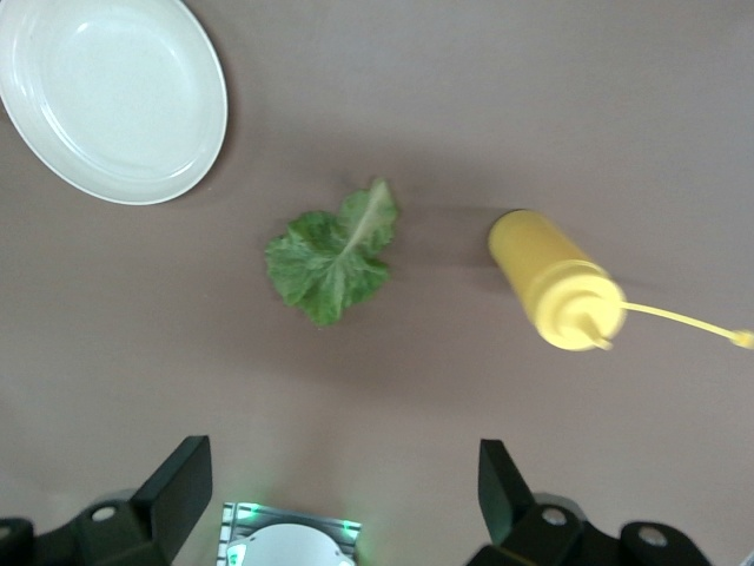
1. Pushing the yellow squeeze bottle at (x=577, y=307) from its right side in the image, would it travel toward the edge or the middle of the photo?
the middle
2. If this were one lens of a stereo pair, which would show the larger disparity between left and right images: the yellow squeeze bottle at (x=577, y=307) or the green lettuce leaf?
the yellow squeeze bottle
3. If the green lettuce leaf slid into the yellow squeeze bottle at (x=577, y=307), which way would the yellow squeeze bottle at (x=577, y=307) get knocked from the camera's view, right or left?
right
4. Using a camera frame where z increases straight out from the lens, is the z value of the yellow squeeze bottle at (x=577, y=307) larger than that of the green lettuce leaf?
no
5. Is the gripper's right side, from the camera's view, the side facing the green lettuce leaf?
no
6. Would a gripper starting at the left edge of the image have more or less risk of hitting the cream-white plate at (x=113, y=93) than one at the right edge?
more
